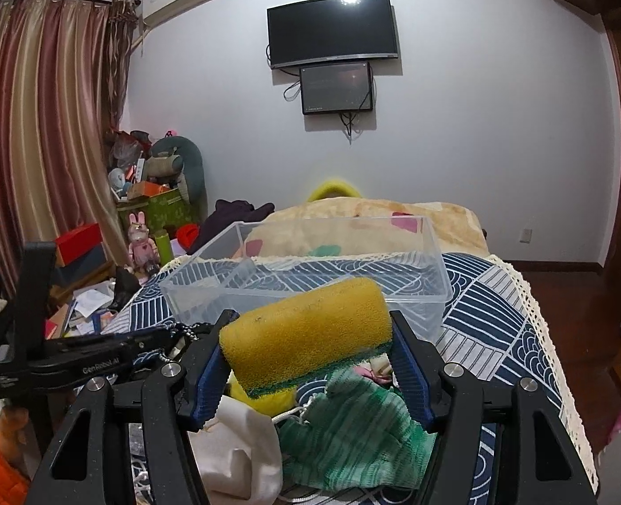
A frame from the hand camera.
From the camera, how far is the box at pixel <317, 274> (centimeters)? ~35.5 cm.
Roughly how much farther back than point <350, 347> is the green knitted cloth at pixel <352, 434> (centimeters)? ~2.9 cm.
Which is closer to the camera if you compare the beige blanket at pixel <361, 226> and the white cloth pouch at pixel <237, 447>? The white cloth pouch.
From where this photo was taken, how far away is point <449, 91> (centimeters)? ~118.7 cm.
For this image, determine the depth of point <468, 273>. (Unit: centimeters) ~27.0 cm.
closer to camera: point <242, 183> or point <444, 196>? Point <444, 196>.
Which sits in front relative to the camera, point <354, 375> or point <491, 116>? Point <354, 375>.
Give the 3D distance separating the beige blanket at pixel <361, 226> and point <491, 116>. (Unit: centimeters) ~148.1 cm.
